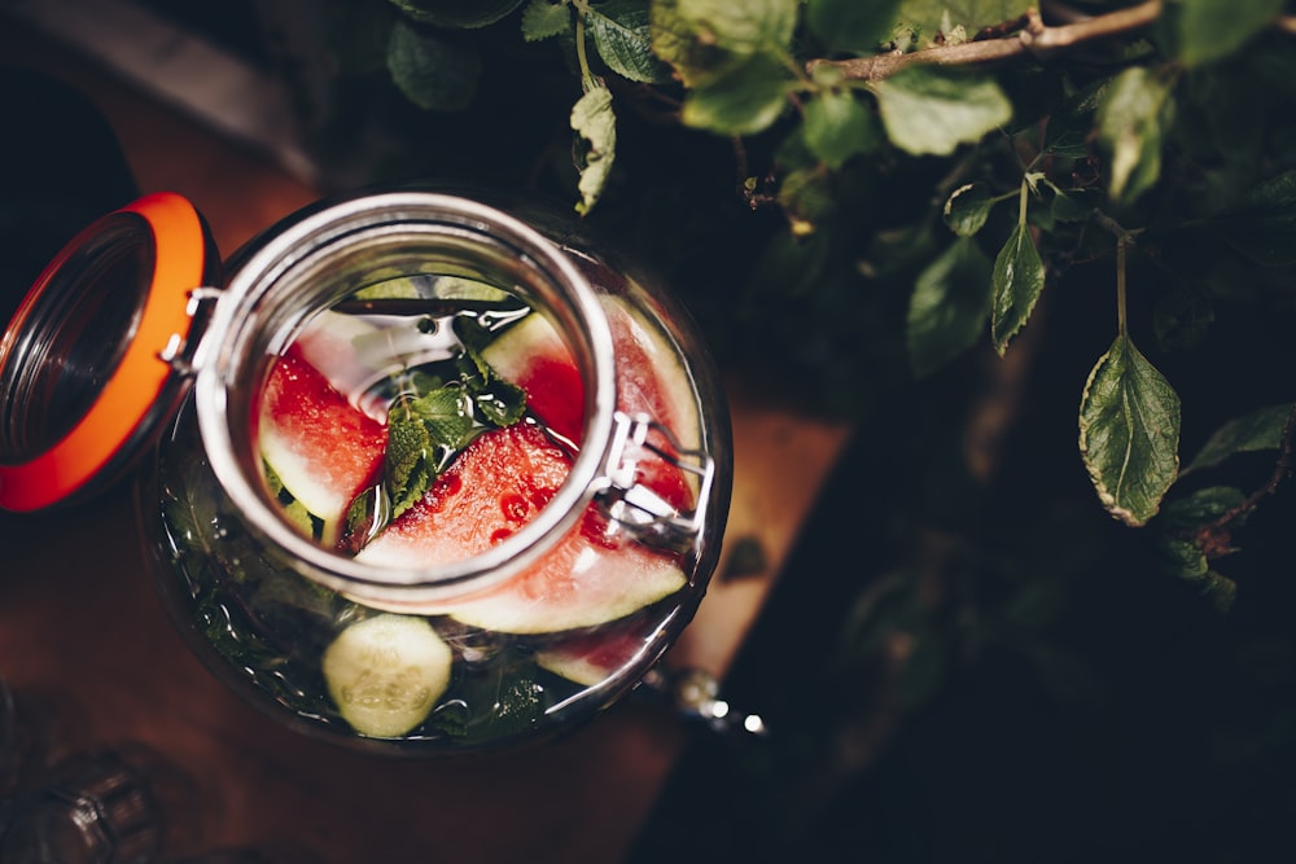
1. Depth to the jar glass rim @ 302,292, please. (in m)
0.329
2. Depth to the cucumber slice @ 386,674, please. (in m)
0.344
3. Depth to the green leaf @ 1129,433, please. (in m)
0.348
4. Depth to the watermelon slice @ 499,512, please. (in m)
0.356
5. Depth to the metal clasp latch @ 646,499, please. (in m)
0.332
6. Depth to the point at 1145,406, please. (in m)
0.349
